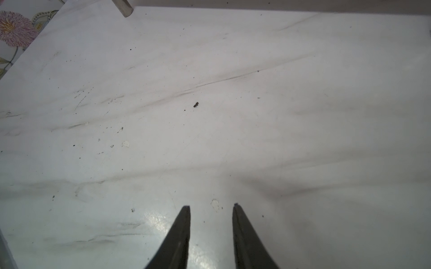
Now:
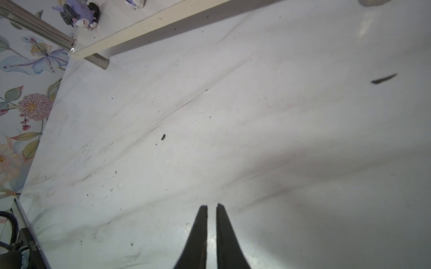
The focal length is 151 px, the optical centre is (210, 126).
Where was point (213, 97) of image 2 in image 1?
[265, 80]
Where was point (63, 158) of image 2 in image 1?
[42, 97]
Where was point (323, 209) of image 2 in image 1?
[377, 209]
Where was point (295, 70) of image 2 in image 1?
[362, 78]
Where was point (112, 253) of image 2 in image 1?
[100, 217]
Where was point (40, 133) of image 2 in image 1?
[10, 62]
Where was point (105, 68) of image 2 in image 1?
[126, 15]
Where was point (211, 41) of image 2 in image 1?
[270, 27]
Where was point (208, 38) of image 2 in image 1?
[267, 22]
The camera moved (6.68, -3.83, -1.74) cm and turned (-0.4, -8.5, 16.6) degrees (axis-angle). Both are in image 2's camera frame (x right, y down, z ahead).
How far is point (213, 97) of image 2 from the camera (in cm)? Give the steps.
In image 1: (265, 80)
Lens distortion: small
With the camera's turn undone = (265, 80) rotated by (0.4, 8.5, -16.6) degrees = (275, 58)
Parallax in x = 275 - 213 = 62 px
Pixels from centre = 275 - 210 = 65 px
Depth = (focal length · move right - pixels from centre · move ahead) / parallax = (151 · 6.68 - 65 · (-1.74)) / 62 = (1008.68 - (-113.1)) / 62 = 1121.78 / 62 = 18.1 cm
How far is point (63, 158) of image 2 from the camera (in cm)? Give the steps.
In image 1: (42, 97)
Lens distortion: small
With the camera's turn undone = (42, 97) rotated by (0.4, 8.5, -16.6) degrees = (84, 140)
Parallax in x = 84 - 63 = 21 px
Pixels from centre = 84 - 210 = -126 px
Depth = (focal length · move right - pixels from centre · move ahead) / parallax = (151 · 6.68 - (-126) · (-1.74)) / 21 = (1008.68 - 219.24) / 21 = 789.44 / 21 = 37.6 cm
